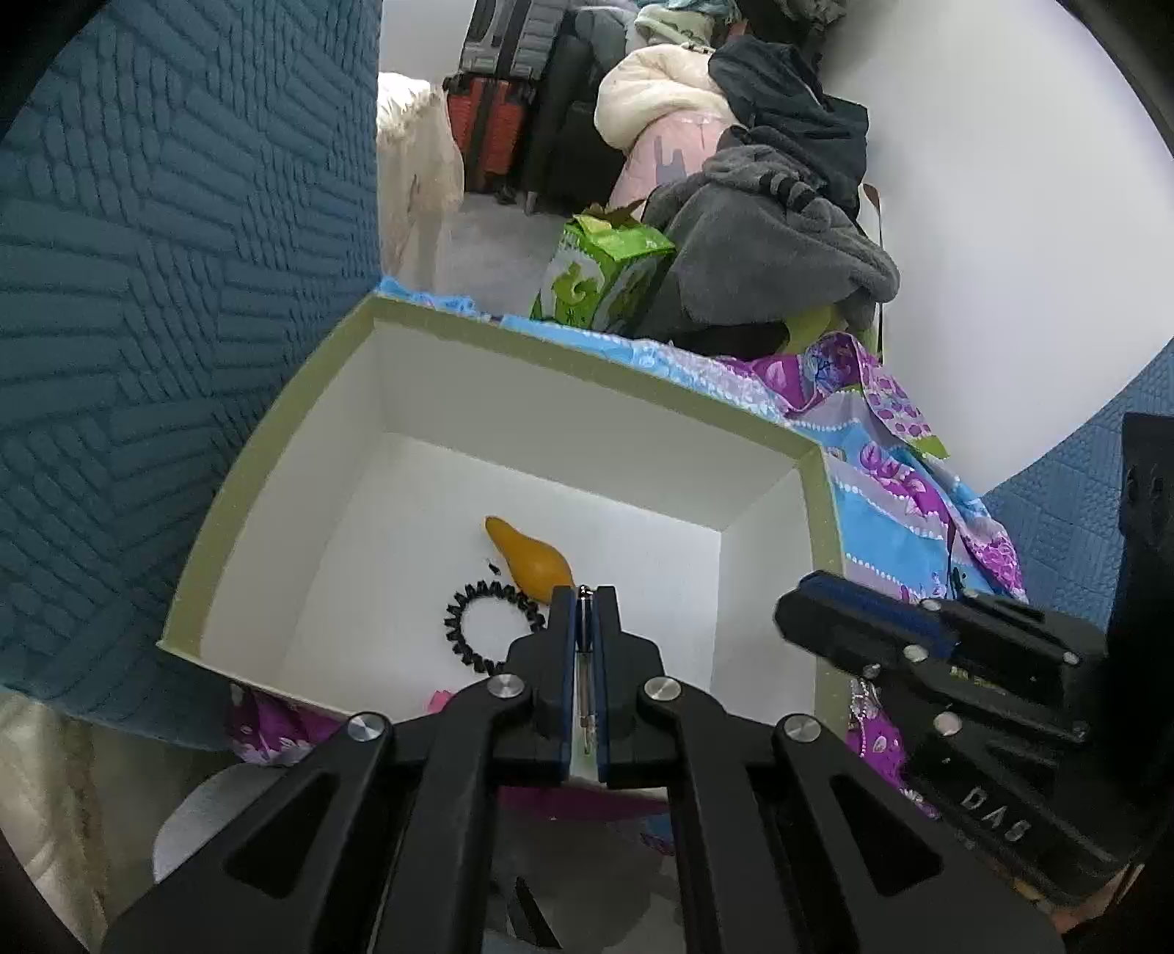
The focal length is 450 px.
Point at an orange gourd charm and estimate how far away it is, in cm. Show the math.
Pixel: (531, 561)
Opposite edges: (507, 569), (542, 541)
Size in the image = sqrt((542 - 507)**2 + (569 - 541)**2) = 45 px
Real size ~ 2.4 cm
Distance from the camera = focal length * real size / size in the image = 450 * 2.4 / 45 = 24.0 cm
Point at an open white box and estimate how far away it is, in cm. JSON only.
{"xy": [587, 410], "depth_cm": 22.5}
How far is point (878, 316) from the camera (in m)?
0.70
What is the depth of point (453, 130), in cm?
102.9
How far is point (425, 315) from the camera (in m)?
0.19
